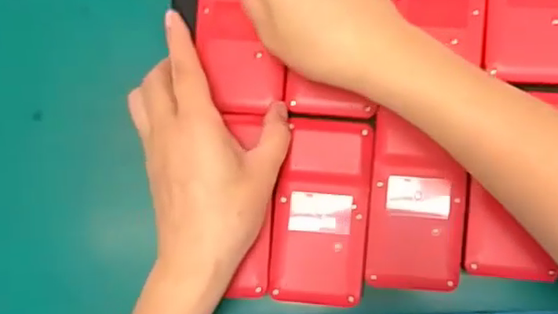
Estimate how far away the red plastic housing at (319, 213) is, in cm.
40.2
